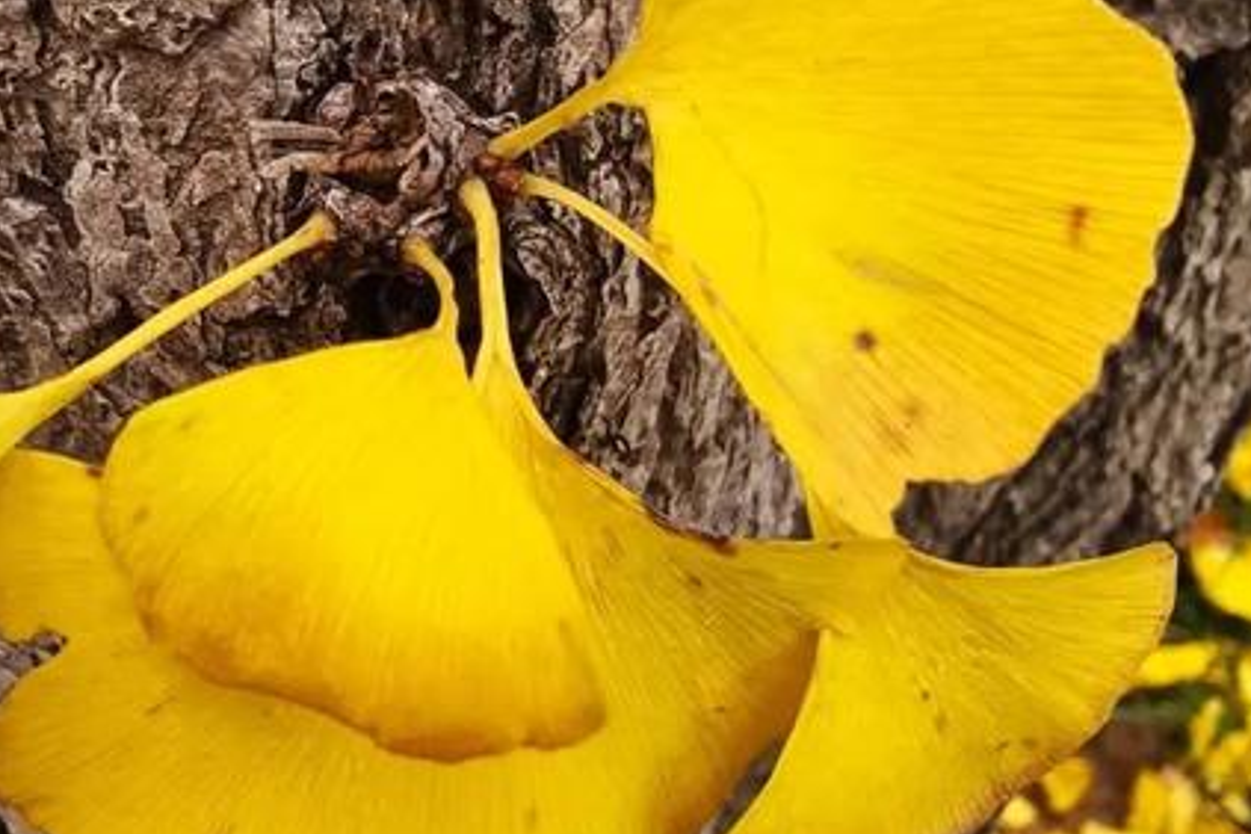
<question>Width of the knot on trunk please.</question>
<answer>1.4 cm</answer>
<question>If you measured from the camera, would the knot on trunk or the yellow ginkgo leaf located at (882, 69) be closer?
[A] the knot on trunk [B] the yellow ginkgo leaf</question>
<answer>B</answer>
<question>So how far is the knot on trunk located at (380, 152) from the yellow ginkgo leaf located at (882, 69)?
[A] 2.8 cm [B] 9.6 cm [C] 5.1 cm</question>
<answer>C</answer>
